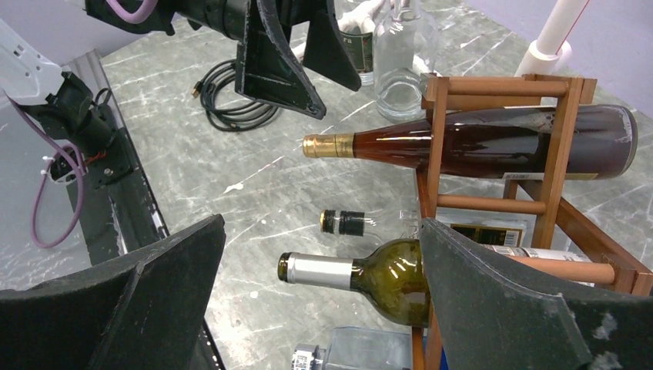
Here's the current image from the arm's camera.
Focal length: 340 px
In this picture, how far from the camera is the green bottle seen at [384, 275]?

28.1 cm

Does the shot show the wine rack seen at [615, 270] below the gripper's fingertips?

yes

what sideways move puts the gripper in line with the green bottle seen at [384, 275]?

right: 5.0 cm

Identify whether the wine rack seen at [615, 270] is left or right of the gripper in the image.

right

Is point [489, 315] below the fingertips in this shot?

yes

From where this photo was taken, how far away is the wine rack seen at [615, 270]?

20.5 cm

